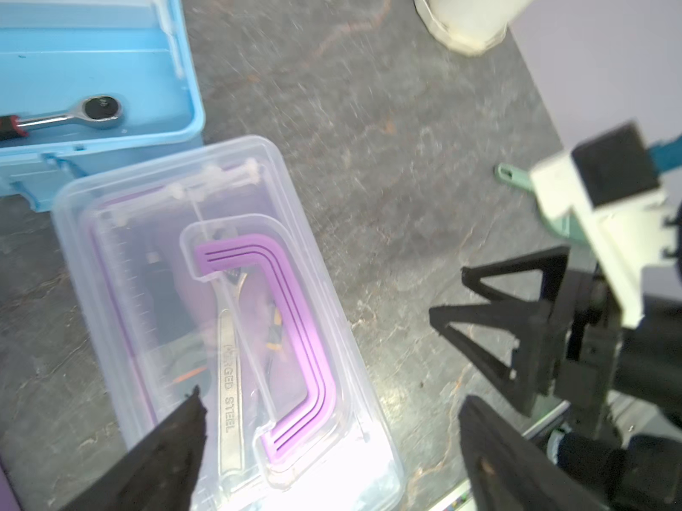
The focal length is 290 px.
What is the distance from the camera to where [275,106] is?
34.9 cm

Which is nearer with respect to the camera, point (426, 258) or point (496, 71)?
point (426, 258)

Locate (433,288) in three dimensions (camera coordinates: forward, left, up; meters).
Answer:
(0.373, -0.116, -0.039)

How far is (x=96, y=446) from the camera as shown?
23.5 centimetres

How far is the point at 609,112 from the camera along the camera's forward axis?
0.47m

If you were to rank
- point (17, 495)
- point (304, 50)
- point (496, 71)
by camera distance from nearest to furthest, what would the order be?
1. point (17, 495)
2. point (304, 50)
3. point (496, 71)

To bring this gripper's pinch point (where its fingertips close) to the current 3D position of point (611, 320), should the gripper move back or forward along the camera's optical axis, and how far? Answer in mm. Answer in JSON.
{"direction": "forward", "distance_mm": 63}

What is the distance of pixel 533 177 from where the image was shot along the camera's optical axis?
160 millimetres

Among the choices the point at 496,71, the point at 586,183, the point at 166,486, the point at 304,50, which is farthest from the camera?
the point at 496,71

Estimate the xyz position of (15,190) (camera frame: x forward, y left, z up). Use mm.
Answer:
(237, 291, 54)

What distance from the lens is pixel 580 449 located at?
0.32 m

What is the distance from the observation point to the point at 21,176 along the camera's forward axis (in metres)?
0.21

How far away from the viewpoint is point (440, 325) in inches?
7.56

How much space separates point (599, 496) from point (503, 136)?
43.0cm

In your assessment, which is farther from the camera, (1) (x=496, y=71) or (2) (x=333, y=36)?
(1) (x=496, y=71)

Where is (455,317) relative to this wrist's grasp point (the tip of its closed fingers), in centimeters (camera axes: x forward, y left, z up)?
(8.1, -7.3, 1.5)

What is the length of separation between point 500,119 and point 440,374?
38.6 centimetres

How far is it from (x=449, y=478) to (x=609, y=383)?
0.25 meters

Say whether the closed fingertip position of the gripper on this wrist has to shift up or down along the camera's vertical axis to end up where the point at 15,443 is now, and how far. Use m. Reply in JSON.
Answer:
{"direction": "down", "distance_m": 0.095}

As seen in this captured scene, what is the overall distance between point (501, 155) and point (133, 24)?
499mm

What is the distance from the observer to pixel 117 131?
279 mm

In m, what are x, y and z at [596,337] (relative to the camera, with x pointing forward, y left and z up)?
(0.156, -0.131, -0.040)

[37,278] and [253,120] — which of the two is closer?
[37,278]

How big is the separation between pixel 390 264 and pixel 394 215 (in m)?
0.06

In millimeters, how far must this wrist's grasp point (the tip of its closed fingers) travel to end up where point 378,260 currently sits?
267

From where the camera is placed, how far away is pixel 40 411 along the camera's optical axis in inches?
8.92

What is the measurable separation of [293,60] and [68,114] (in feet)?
0.83
